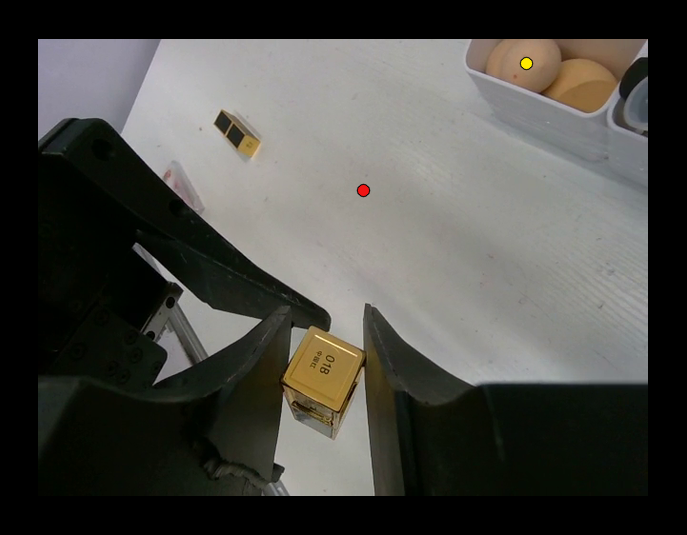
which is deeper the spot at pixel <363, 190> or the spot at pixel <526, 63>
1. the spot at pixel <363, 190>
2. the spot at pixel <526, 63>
1.
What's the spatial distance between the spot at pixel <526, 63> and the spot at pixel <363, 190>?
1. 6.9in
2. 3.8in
1.
